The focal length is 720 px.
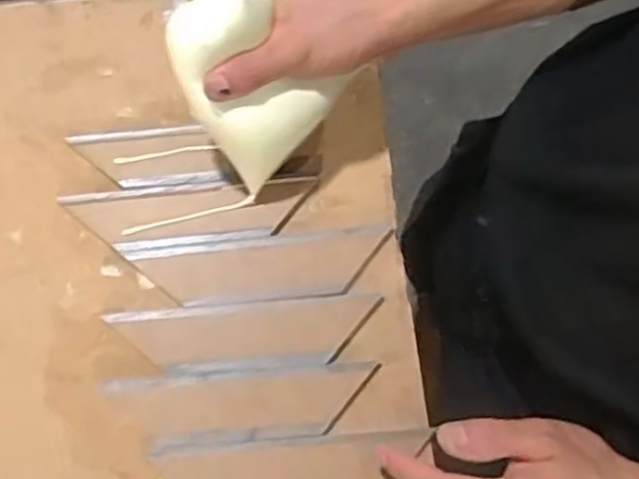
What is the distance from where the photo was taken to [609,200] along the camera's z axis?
1.245 ft

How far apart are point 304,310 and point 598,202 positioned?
19.9cm

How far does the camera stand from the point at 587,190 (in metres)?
0.395

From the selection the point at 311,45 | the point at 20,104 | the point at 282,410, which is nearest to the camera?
the point at 311,45

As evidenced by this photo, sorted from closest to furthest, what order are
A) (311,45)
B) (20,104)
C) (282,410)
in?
(311,45), (282,410), (20,104)

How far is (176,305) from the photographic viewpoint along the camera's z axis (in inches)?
19.23

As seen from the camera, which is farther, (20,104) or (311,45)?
(20,104)

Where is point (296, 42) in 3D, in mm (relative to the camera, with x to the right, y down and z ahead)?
(-14, -118, 429)

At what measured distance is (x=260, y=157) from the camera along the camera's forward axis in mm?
471

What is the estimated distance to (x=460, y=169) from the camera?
0.670m

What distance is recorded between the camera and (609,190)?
1.242ft

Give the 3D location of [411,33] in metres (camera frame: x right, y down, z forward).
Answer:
(0.056, -0.125, 0.444)

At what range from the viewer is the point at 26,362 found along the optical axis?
478mm

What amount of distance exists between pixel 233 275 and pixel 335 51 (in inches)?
6.52

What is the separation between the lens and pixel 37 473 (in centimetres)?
45.6

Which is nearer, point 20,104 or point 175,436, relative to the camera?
point 175,436

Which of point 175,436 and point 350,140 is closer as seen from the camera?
point 175,436

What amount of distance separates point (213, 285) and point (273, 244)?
5.1 cm

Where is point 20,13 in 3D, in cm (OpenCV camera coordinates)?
(-23.8, -18.1, 55.0)

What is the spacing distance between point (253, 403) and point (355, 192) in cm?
16.7

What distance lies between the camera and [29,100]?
0.526 metres

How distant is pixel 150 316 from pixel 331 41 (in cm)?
21.7

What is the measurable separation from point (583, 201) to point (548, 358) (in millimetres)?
126
